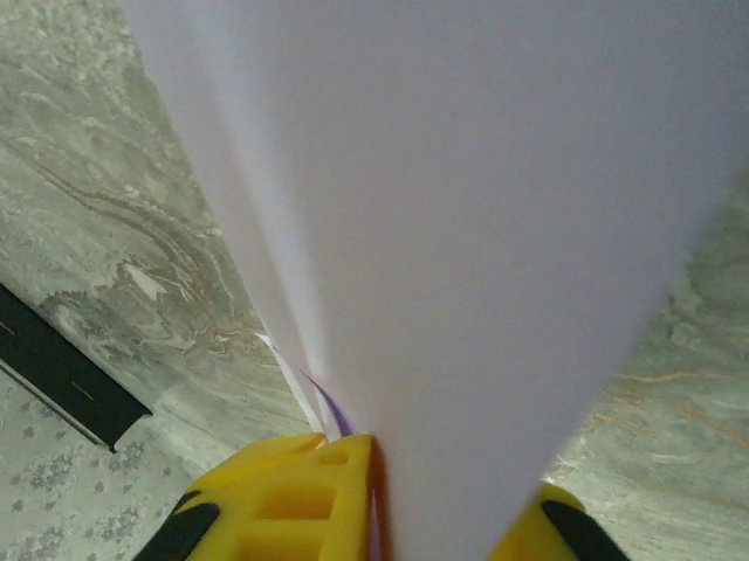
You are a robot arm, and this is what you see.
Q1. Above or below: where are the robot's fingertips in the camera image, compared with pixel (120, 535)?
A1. Above

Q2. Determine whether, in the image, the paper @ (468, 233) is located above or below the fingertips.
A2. Above

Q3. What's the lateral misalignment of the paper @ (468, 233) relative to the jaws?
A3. Right by 1.3 centimetres

